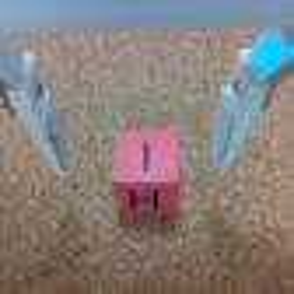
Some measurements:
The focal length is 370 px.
What's the depth of the pink block in this frame?
Approximately 19.2 centimeters
Looking at the picture, what's the actual width of the pink block?
Approximately 3.3 centimeters
What's your best estimate of how long the pink block is?
Approximately 4.8 centimeters
